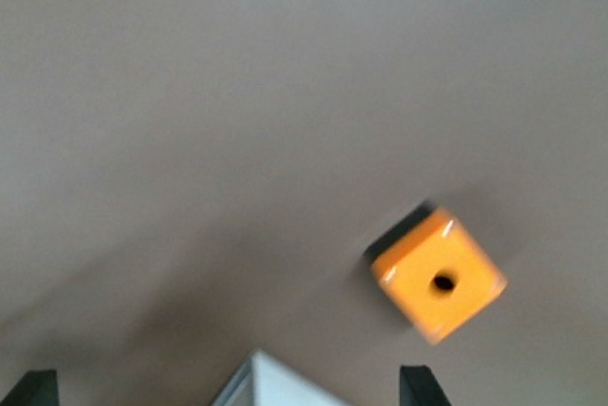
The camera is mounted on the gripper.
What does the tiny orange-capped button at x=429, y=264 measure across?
Roughly 3 in.

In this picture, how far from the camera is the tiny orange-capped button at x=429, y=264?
Roughly 18 in.

